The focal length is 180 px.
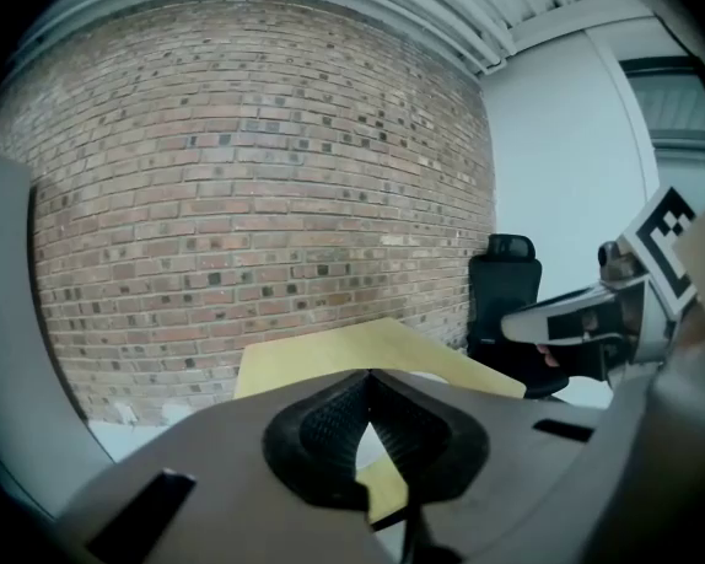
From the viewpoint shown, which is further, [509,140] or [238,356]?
[509,140]

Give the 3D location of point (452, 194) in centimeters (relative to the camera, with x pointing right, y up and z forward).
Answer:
(57.4, 50.7, 92.1)

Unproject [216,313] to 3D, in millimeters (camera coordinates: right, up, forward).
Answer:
(-472, -112, 569)

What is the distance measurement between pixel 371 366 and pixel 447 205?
926mm

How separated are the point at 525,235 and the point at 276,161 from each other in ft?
5.219

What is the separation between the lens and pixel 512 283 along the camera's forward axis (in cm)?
94.2

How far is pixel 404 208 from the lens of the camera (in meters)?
0.801

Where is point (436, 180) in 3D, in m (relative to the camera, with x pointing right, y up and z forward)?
(0.446, 0.550, 0.857)

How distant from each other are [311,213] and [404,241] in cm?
44.0

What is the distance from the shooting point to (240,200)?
542mm

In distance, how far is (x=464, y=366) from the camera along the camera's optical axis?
1.403 ft

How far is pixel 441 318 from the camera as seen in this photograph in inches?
40.63

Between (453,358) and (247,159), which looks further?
(247,159)

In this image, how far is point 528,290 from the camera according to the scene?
900 millimetres

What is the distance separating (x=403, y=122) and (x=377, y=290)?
847mm

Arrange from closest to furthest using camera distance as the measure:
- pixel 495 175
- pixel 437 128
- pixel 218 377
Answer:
pixel 218 377, pixel 437 128, pixel 495 175

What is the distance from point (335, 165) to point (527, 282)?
1305 millimetres

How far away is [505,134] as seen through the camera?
0.943 m

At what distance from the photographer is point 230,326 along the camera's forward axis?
23.37 inches

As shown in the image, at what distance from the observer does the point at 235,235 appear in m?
0.557

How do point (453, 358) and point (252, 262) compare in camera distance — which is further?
point (252, 262)

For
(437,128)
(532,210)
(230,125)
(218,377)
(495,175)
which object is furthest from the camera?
(495,175)

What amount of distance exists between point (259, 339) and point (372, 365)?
42.9 cm
